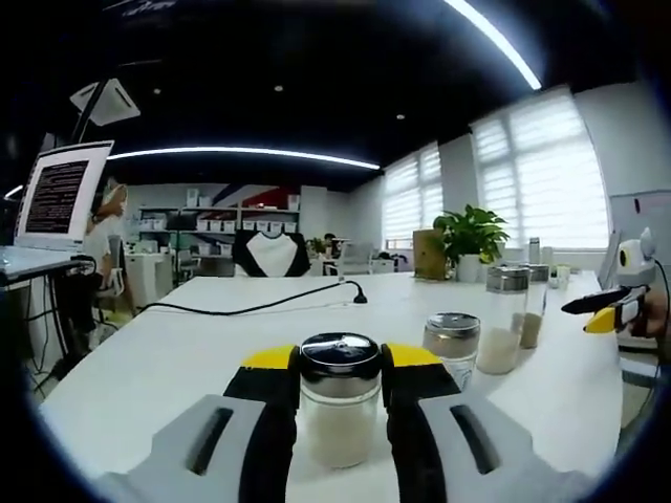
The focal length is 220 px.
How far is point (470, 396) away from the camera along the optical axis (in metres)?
0.052

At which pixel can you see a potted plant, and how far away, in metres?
[469, 236], 0.865 metres

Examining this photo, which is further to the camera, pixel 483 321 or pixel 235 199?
pixel 235 199

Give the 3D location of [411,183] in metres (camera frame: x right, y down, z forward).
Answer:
(1.195, -1.143, 3.613)

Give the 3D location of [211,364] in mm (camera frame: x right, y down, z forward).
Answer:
(-156, 136, 201)

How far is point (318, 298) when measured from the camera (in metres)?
0.605

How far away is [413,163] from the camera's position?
11.564ft

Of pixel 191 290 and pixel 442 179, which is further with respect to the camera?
pixel 442 179

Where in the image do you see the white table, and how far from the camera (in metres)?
(189, 346), 0.230 metres

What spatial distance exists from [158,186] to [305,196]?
3.731 metres

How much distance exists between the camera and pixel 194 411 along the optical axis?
0.149 feet

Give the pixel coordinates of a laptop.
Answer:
(52, 204)

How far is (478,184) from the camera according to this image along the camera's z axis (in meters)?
2.288

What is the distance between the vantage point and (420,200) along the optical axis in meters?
3.389

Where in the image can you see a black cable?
[262,306]

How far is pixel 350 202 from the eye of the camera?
5.647 meters

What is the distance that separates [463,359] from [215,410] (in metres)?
0.147

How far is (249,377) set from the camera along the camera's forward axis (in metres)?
0.070

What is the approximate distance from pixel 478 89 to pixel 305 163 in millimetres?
3710

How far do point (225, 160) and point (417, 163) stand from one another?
12.433 feet

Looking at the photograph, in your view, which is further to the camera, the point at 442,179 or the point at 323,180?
the point at 323,180
